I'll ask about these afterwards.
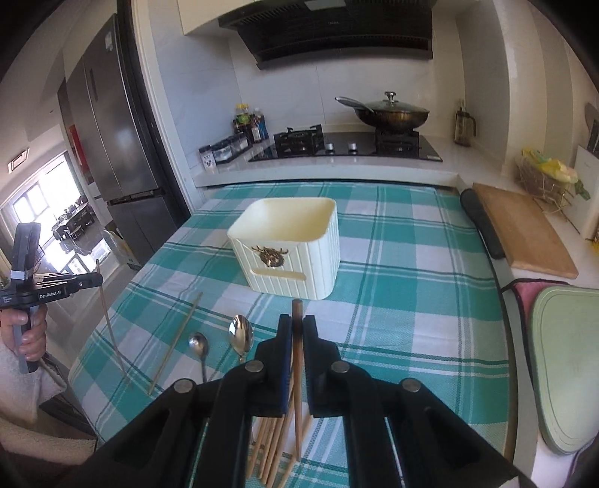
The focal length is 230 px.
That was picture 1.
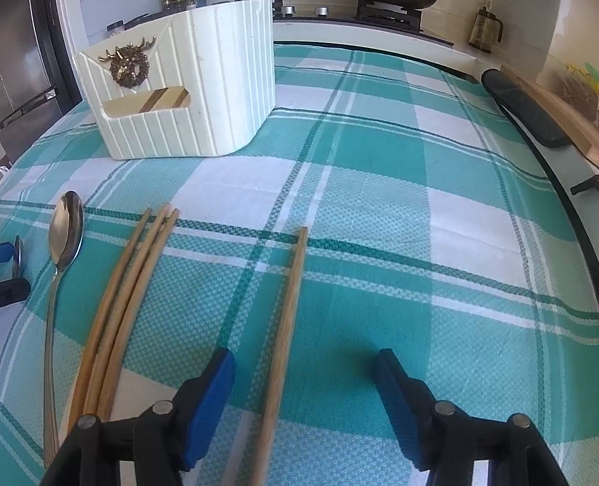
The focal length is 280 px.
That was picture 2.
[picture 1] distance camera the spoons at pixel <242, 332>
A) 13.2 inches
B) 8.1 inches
A
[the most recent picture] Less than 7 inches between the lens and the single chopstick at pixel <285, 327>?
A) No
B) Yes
B
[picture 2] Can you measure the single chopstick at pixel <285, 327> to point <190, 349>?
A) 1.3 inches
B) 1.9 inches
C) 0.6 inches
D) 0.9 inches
B
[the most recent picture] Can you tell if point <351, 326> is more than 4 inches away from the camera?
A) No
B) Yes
B
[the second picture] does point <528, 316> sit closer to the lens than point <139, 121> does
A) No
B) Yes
B
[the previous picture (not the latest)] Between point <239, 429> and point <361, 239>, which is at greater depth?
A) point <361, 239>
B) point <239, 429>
A
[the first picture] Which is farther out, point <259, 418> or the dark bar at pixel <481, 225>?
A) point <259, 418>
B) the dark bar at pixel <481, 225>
B
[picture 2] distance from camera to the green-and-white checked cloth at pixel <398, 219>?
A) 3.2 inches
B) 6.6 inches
B
